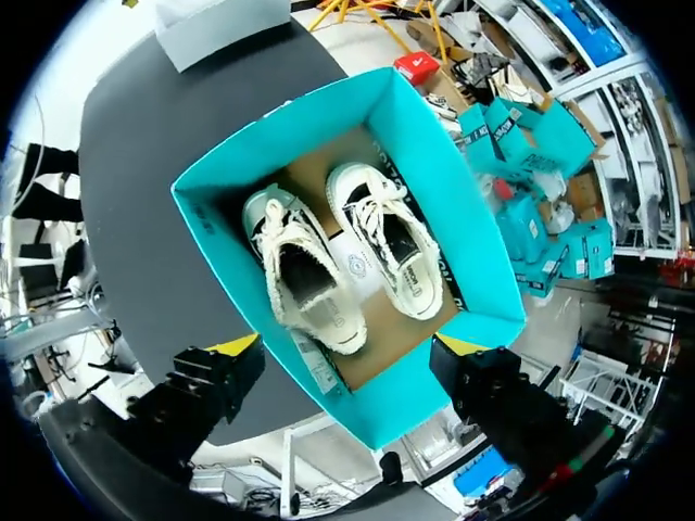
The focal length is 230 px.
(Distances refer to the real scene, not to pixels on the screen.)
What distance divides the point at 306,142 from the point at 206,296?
0.289 meters

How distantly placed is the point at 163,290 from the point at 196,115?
33.1cm

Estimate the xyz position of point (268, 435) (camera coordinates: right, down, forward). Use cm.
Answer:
(-52.3, 114.2, 107.4)

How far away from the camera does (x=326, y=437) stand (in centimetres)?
111.0

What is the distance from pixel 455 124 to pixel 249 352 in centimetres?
141.4

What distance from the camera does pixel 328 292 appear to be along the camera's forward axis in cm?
28.0

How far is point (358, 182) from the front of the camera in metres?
0.298

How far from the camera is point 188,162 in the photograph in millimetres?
301

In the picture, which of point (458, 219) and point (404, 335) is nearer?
point (458, 219)

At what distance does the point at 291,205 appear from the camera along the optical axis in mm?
288

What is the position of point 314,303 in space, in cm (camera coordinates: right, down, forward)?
(-4.2, 5.3, 26.6)

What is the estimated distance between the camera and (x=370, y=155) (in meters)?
0.354

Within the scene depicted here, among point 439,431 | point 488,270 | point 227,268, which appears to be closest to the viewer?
point 227,268

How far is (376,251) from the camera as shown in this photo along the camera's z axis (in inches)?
11.40

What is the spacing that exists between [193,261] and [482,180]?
4.621 feet

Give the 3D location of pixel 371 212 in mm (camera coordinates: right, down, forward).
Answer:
(27, -58, 280)

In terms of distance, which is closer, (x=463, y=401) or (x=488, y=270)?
(x=463, y=401)

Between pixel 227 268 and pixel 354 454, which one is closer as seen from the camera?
pixel 227 268

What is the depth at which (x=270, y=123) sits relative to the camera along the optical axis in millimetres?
195

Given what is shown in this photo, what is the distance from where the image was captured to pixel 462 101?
3.689ft

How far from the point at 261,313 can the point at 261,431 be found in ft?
1.095

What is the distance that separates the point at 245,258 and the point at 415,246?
8.78 inches

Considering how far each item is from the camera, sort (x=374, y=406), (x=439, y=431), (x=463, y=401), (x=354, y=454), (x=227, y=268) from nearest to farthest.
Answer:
1. (x=463, y=401)
2. (x=227, y=268)
3. (x=374, y=406)
4. (x=439, y=431)
5. (x=354, y=454)
